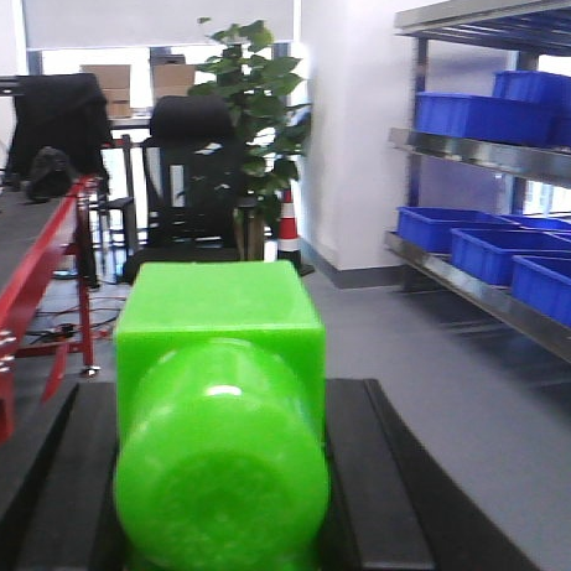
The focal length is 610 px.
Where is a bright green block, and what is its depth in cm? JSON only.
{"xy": [222, 484], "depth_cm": 7.8}
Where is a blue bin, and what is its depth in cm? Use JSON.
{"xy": [569, 291], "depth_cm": 181.9}
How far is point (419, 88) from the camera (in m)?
2.842
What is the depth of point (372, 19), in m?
2.821
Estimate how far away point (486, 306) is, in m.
2.233
